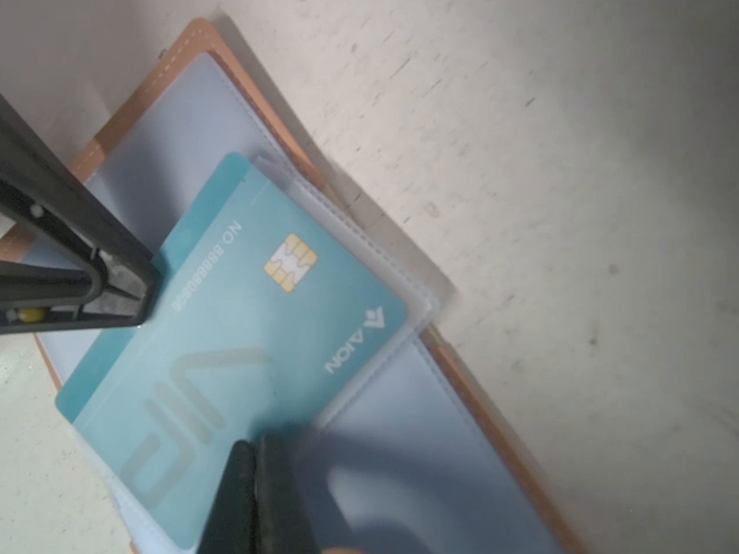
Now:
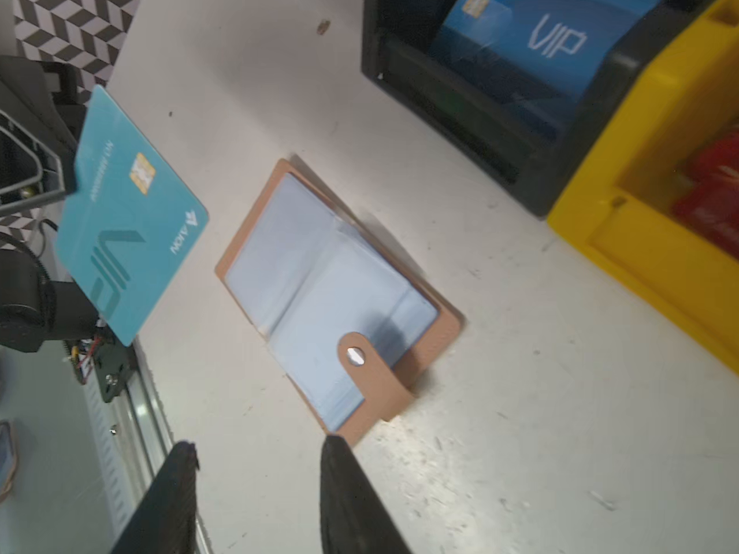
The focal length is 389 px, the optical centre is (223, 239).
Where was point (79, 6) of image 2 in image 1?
out of view
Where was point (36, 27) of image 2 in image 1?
out of view
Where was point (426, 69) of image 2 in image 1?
out of view
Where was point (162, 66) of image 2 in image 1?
out of view
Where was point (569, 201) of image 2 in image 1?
out of view
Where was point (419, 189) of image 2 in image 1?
[623, 173]
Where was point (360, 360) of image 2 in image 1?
out of view
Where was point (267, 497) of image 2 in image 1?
out of view
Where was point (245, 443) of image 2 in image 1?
out of view
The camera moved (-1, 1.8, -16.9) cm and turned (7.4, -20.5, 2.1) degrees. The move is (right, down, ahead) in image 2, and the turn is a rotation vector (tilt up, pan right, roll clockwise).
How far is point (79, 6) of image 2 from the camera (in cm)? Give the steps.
Same point in image 1: out of view, so can't triangulate
Estimated depth ≈ 51.8 cm
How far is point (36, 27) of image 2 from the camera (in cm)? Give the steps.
Same point in image 1: out of view, so can't triangulate
Estimated depth ≈ 51.4 cm
